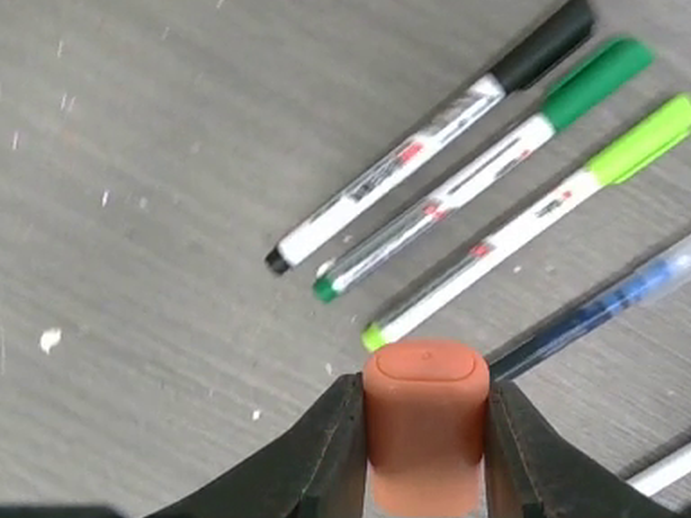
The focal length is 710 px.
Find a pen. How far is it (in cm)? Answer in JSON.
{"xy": [564, 31], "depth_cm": 23.3}
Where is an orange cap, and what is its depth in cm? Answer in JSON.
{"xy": [429, 385], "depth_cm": 12.8}
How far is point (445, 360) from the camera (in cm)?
13.3
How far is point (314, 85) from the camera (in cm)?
24.2
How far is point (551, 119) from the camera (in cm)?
23.9
